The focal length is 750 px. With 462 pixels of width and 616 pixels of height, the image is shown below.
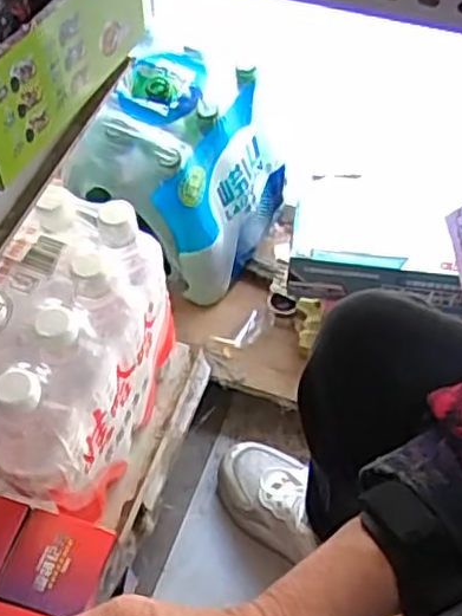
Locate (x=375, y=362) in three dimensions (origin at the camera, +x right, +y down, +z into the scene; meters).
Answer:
(0.092, 0.035, 0.482)

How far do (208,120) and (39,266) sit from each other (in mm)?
259

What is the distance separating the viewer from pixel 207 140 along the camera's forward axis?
0.771 metres

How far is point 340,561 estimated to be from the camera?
336 millimetres

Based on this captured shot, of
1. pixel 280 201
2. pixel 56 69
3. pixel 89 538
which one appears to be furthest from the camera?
pixel 280 201

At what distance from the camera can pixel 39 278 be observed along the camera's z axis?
602 millimetres

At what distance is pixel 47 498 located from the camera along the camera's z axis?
60.4 cm

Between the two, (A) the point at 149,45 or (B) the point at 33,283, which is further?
(A) the point at 149,45

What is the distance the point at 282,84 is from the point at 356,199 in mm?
210

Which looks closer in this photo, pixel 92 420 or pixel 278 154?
pixel 92 420

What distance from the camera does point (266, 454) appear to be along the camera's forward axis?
2.811 ft

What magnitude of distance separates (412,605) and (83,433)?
335 millimetres

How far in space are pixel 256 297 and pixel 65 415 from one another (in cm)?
42.9

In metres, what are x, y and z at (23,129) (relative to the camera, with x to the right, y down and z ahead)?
(-0.115, -0.098, 0.413)

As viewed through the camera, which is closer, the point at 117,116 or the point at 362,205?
the point at 117,116

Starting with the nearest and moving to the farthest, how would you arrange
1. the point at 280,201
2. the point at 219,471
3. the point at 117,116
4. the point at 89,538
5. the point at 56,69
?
the point at 56,69 → the point at 89,538 → the point at 117,116 → the point at 219,471 → the point at 280,201

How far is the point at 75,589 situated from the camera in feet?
1.787

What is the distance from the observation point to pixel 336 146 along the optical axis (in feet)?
2.890

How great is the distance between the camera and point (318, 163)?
2.974 feet

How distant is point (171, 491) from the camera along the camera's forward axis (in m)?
0.853

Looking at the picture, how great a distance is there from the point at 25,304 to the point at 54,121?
0.639 feet

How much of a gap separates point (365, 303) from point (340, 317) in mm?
18

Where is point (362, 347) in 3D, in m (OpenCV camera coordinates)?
(0.083, 0.025, 0.477)
